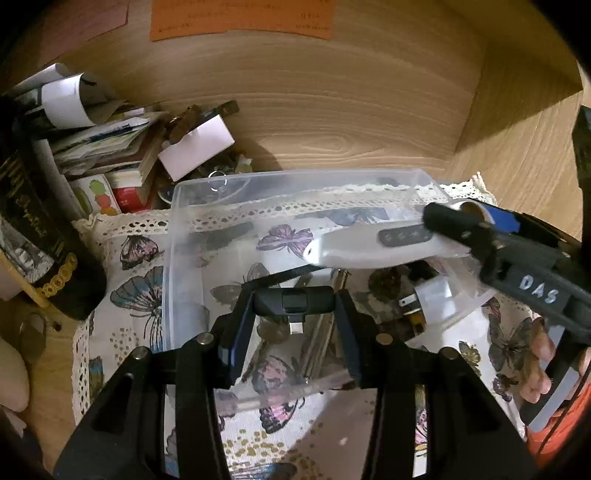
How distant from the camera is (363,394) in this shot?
133 millimetres

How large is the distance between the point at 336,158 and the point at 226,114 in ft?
0.574

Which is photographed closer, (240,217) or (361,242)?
(361,242)

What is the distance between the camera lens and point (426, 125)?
31.1cm

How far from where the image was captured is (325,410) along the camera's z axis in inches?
4.88

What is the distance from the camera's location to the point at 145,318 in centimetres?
14.7

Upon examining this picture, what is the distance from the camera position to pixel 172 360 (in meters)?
0.068

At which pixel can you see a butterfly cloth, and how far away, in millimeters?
[122, 281], 161 millimeters

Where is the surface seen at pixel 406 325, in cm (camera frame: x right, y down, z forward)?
(9.9, 7.7, 17.3)

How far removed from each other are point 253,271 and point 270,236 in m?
0.046

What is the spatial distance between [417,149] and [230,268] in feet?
1.212

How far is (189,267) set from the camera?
0.190 metres

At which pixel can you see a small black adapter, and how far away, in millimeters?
(294, 301), 116 millimeters

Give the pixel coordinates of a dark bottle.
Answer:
(30,222)

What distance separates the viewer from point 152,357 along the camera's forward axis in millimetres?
65

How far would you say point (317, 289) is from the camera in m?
0.120

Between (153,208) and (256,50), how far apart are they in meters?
0.203

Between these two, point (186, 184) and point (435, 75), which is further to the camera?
point (435, 75)

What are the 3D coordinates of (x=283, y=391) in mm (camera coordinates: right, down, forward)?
(-8, 107, 132)

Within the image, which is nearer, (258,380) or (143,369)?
(143,369)
